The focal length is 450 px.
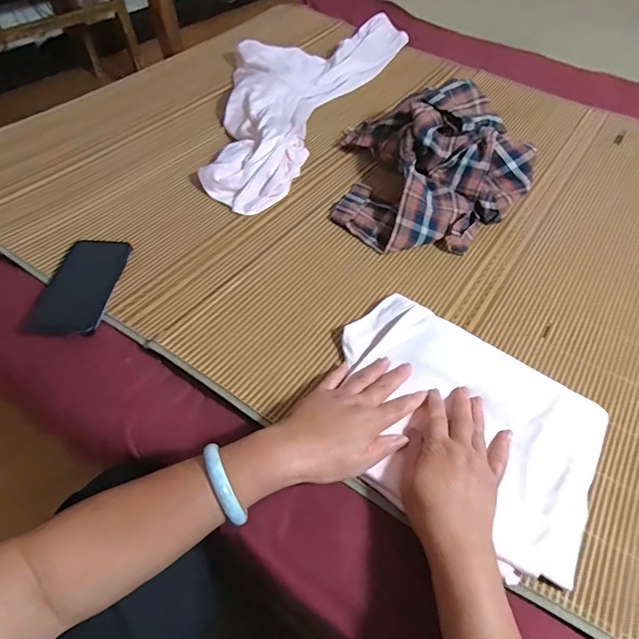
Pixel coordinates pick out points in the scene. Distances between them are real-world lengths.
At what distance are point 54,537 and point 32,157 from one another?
2.149ft

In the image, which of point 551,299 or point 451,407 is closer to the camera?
point 451,407

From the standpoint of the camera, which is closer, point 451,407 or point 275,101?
point 451,407

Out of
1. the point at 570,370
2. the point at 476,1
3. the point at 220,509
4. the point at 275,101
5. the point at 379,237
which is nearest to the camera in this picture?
the point at 220,509

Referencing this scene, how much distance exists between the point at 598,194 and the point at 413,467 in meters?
0.655

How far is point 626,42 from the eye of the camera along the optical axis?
1368mm

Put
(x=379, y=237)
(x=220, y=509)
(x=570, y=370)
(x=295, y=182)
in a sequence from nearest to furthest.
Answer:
1. (x=220, y=509)
2. (x=570, y=370)
3. (x=379, y=237)
4. (x=295, y=182)

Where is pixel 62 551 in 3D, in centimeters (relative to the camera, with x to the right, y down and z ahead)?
(-19.2, 17.5, 35.6)

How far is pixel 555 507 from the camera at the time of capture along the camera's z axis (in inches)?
16.50

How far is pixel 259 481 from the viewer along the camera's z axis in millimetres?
394

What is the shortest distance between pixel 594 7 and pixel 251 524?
6.134ft

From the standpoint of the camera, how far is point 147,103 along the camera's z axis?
35.34 inches

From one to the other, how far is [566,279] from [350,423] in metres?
0.424

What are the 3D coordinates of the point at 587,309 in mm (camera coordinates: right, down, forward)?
(375, -14, 600)

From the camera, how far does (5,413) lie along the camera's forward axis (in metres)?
0.963

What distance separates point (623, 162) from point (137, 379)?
0.926 metres

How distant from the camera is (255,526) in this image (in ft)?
1.440

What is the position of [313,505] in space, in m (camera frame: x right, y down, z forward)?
(-0.005, 0.184, 0.447)

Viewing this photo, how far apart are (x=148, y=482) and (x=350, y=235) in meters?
0.435

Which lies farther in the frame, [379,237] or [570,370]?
[379,237]

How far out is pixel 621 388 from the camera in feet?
1.697

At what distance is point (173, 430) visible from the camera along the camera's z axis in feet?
1.639

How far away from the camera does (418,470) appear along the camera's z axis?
0.412m
